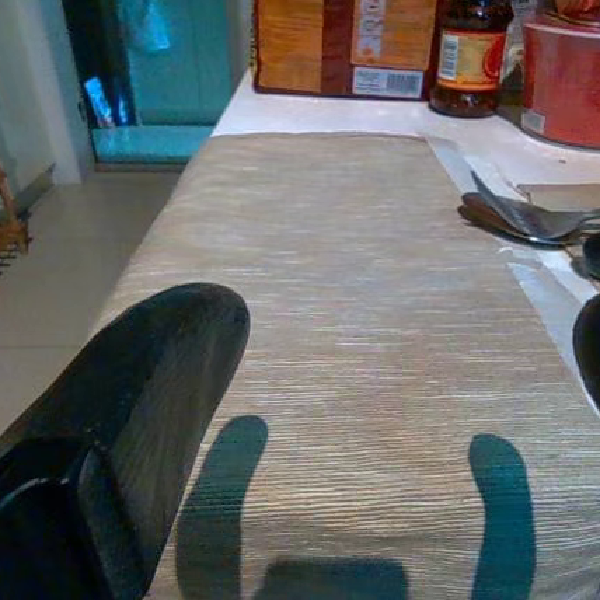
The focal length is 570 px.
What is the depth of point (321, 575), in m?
0.158
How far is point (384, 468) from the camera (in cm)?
16.3
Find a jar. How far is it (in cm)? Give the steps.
Position in the image: (477, 11)
Endpoints: (440, 44), (503, 50)
Size in pixels = sqrt((503 - 440)^2 + (50 - 44)^2) = 63 px
True size: about 5.1 cm
Depth = focal length * true size / size in pixels = 570 * 5.1 / 63 = 46.1 cm
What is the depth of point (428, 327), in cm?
22.4
